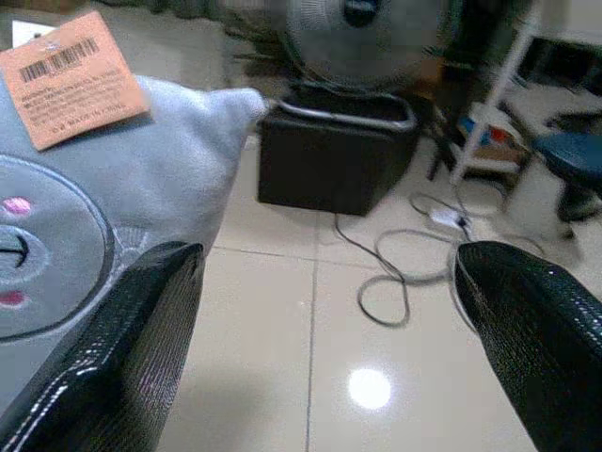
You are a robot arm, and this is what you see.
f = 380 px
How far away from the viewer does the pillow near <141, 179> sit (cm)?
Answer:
17.0 cm
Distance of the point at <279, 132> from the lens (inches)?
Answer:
41.4 in
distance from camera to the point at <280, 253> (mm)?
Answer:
1091 mm
